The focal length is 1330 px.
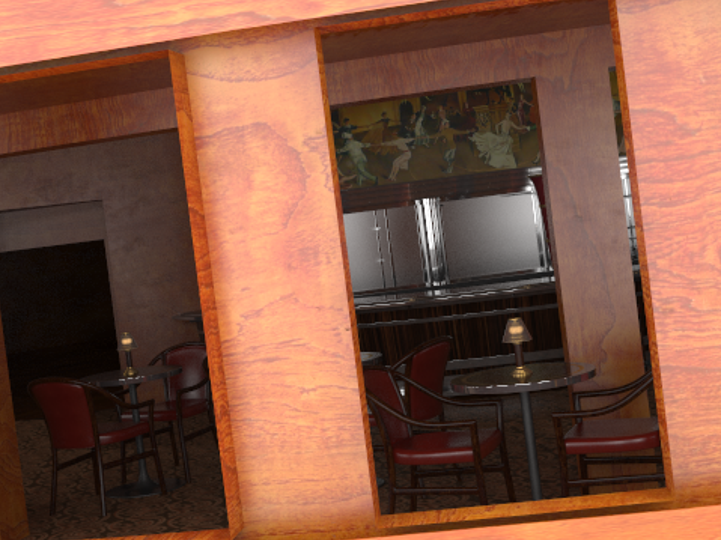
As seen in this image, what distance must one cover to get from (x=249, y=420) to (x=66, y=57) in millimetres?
1236

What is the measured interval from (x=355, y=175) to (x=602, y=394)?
32.2 feet

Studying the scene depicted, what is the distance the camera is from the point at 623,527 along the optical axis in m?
3.71

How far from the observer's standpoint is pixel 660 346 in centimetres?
389

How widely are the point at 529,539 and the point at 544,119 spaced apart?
300 centimetres

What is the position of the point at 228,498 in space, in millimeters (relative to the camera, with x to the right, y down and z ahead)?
(-388, 668, 3895)

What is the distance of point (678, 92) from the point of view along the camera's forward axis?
12.7ft

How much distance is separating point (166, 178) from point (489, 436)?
9.76 m

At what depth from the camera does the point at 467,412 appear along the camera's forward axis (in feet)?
40.0

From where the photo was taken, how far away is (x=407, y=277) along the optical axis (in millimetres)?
16037

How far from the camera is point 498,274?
1615 centimetres

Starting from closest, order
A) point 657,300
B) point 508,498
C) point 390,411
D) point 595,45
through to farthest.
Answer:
point 657,300, point 390,411, point 595,45, point 508,498

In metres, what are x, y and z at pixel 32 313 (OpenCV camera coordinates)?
(-6.87, 0.91, 27.69)

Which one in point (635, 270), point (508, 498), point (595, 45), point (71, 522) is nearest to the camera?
point (595, 45)

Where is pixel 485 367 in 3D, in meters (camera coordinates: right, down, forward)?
(1.22, 0.95, 13.11)

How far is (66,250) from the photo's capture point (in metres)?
28.2

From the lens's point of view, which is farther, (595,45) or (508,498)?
(508,498)

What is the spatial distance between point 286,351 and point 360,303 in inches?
362

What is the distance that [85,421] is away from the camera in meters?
7.52

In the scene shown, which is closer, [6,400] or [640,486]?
[640,486]

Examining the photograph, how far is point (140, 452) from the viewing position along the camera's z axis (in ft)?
26.7

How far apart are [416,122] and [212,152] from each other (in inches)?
470

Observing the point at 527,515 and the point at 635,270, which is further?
the point at 635,270
